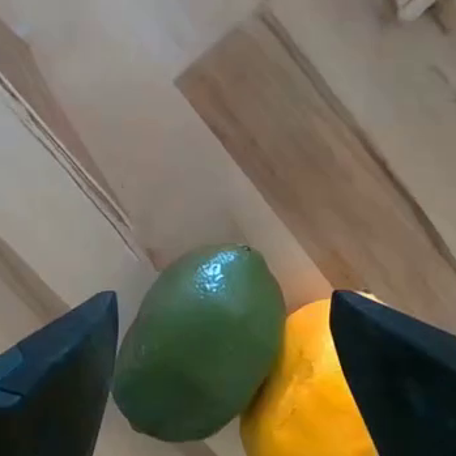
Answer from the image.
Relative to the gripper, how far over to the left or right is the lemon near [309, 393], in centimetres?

2.7 centimetres right.

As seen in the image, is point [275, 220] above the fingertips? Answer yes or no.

Yes.

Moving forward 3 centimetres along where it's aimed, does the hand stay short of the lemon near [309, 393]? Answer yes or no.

No.

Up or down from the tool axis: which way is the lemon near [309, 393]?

Down.

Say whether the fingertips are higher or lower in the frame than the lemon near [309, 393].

Higher.

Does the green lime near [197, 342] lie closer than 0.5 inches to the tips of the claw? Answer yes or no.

No.

